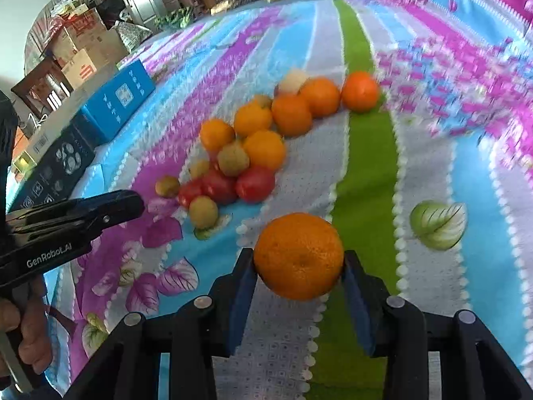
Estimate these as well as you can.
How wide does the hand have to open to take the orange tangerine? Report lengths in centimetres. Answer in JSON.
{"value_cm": 4.1}
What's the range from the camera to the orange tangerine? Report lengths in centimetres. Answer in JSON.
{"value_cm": 10.1}
